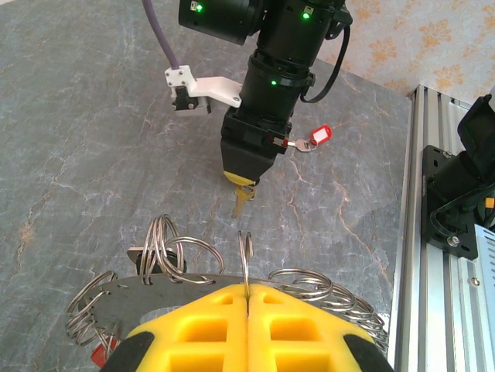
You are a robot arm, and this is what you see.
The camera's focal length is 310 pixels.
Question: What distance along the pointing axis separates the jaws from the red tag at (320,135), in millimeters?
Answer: Around 377 millimeters to go.

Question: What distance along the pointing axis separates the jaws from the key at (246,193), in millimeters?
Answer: Around 246 millimeters to go.

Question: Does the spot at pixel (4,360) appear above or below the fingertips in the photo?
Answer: In the photo, the spot at pixel (4,360) is below the fingertips.

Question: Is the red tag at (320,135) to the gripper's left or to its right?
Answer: Right, I think.

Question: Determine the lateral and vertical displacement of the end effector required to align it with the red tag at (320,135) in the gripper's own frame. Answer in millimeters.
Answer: It's 108 millimeters to the right and 57 millimeters down.

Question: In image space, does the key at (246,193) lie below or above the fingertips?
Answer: The key at (246,193) appears above the fingertips in the image.

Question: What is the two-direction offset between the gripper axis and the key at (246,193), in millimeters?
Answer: To line the gripper up with the key at (246,193) in its own frame, it should move 2 millimeters to the left and 89 millimeters down.

